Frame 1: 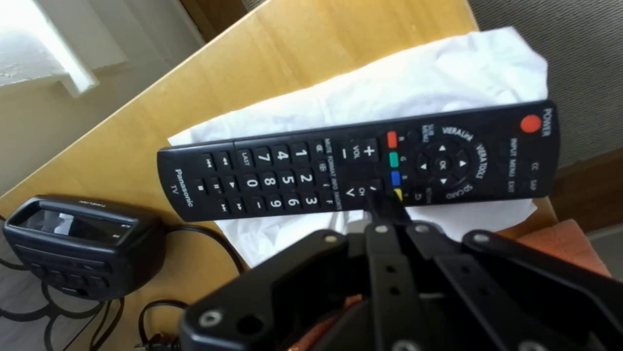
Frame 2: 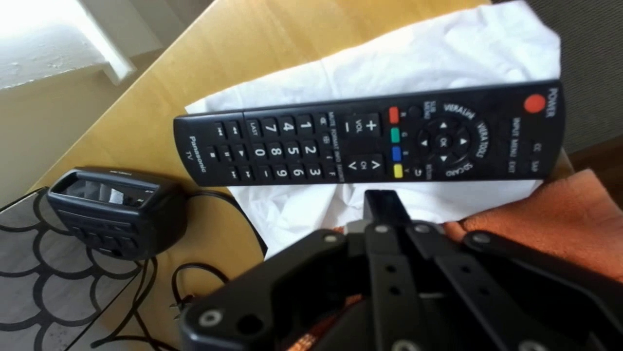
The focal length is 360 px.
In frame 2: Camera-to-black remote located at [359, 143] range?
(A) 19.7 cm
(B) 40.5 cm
A
